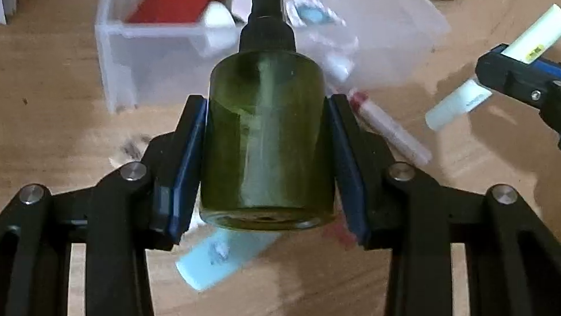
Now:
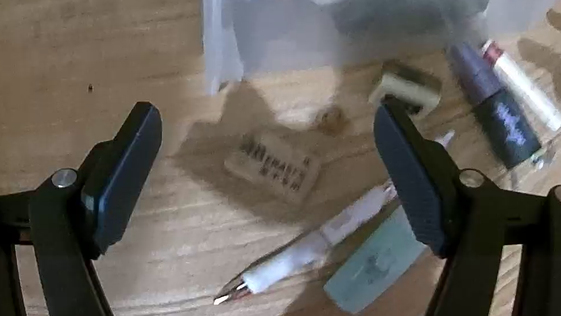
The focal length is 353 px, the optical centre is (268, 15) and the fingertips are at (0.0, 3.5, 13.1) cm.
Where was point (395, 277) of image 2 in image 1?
[236, 263]
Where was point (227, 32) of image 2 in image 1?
[122, 68]
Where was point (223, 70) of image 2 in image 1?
[118, 97]
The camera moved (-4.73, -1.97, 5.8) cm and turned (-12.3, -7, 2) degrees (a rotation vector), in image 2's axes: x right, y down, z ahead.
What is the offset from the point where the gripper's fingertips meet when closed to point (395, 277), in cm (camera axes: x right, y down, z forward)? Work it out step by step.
Same point in image 1: (236, 263)
Lens distortion: too large to triangulate
Depth by eye: about 11.4 cm
Right of the camera: about 5.5 cm
Down from the camera: about 11.3 cm
Offset = (right, down, depth) - fingertips = (5.5, 11.3, 11.4) - (0.0, 3.5, 13.1) = (5.5, 7.8, -1.7) cm
Between the fingers? no
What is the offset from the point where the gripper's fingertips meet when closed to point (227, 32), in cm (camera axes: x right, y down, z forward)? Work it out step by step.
Same point in image 1: (122, 68)
Lens distortion: too large to triangulate
Depth by eye: about 14.2 cm
Right of the camera = (x - centre x) * depth / focal length = (227 - 268) * 14.2 / 353 = -1.6 cm
Down from the camera = (y - centre y) * depth / focal length = (32 - 15) * 14.2 / 353 = 0.7 cm
Offset = (right, down, depth) - fingertips = (-1.6, 0.7, 14.2) - (0.0, 3.5, 13.1) = (-1.6, -2.8, 1.1) cm
Between the fingers? no
